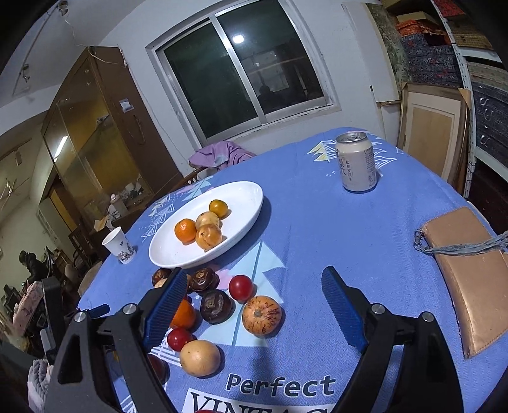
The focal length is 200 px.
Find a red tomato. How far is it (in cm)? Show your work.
Location: (240, 287)
Edges: (231, 297), (251, 279)
Size in pixels = √((251 − 231)² + (297 − 279)²) = 27 px
Real size ≈ 3.1 cm
Distance = focal length × real size ÷ size in pixels = 200 × 3.1 ÷ 27 = 23.0 cm
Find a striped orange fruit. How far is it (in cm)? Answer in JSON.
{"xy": [261, 315], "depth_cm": 16.6}
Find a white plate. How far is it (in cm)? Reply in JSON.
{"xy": [248, 197], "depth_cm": 40.8}
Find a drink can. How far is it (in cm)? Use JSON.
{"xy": [356, 162], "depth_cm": 26.1}
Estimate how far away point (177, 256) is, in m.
0.341
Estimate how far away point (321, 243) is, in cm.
24.5
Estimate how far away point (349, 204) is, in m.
0.283
